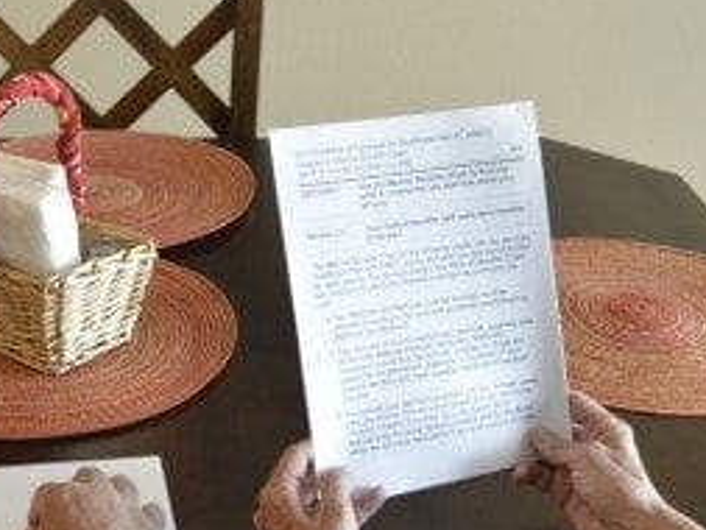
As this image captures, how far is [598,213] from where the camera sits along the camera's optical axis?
1783mm

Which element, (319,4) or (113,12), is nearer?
(113,12)

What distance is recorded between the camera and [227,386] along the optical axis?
1383mm

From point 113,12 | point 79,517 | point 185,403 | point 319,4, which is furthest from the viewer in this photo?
point 319,4

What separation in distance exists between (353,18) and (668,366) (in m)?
1.53

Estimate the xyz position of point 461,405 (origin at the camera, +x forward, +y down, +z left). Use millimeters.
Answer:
(1212, 107, -82)

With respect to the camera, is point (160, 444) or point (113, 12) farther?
point (113, 12)

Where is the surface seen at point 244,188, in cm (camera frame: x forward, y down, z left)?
(179, -9, 12)

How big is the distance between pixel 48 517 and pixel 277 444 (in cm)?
24

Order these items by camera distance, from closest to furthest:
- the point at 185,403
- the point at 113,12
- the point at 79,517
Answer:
the point at 79,517 < the point at 185,403 < the point at 113,12

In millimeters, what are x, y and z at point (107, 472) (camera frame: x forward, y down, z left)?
(1235, 162, 192)

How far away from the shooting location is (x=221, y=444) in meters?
1.30

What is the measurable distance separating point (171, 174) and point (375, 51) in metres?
1.14

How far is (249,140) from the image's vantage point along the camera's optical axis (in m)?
1.97

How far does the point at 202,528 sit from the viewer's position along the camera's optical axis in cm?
119

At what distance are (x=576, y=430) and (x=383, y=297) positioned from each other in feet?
0.65

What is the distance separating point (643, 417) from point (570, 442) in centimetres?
17

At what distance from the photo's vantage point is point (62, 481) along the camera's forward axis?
3.99ft

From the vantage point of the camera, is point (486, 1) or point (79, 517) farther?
point (486, 1)

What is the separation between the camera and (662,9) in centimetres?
293

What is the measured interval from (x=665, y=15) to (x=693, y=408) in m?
1.67

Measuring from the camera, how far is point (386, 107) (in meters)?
2.97

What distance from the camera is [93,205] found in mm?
1718
